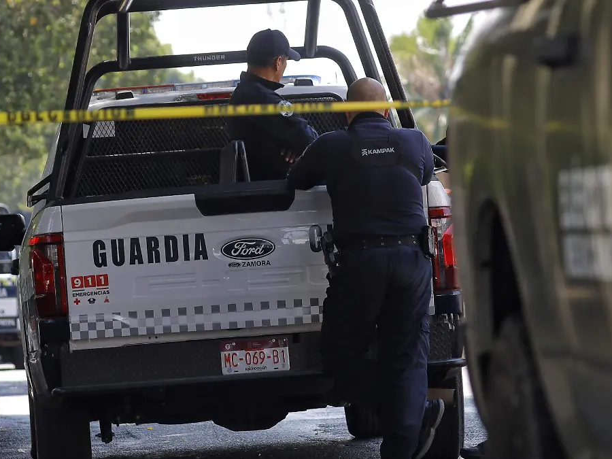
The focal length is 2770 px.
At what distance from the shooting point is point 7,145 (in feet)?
231

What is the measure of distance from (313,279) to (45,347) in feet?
4.24

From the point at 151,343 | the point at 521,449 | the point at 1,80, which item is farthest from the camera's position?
the point at 1,80

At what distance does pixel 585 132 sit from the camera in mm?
6081

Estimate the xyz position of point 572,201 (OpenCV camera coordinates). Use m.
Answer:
(0.61, -0.06, 6.32)

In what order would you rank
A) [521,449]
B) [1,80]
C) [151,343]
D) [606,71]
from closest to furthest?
[606,71], [521,449], [151,343], [1,80]

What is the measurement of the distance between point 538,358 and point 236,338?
18.3 ft

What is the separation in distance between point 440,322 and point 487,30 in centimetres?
500

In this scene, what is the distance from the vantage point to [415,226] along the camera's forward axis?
12780mm

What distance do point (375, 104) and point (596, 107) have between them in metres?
6.84

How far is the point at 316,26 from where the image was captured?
1636 cm

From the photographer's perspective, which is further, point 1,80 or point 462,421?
point 1,80

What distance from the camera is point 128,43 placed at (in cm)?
1666

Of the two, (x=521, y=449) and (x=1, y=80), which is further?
(x=1, y=80)

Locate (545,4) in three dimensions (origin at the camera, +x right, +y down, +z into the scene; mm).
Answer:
(604, -567, 6964)

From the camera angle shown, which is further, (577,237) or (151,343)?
(151,343)

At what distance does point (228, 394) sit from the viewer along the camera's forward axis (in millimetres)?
12758

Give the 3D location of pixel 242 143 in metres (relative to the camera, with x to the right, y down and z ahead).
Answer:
(-0.31, -0.42, 13.69)

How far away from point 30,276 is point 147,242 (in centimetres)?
58

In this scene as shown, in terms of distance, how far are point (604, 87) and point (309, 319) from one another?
689cm

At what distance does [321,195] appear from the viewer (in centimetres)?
1307

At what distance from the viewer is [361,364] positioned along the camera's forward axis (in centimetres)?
1266

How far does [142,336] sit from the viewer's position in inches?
489
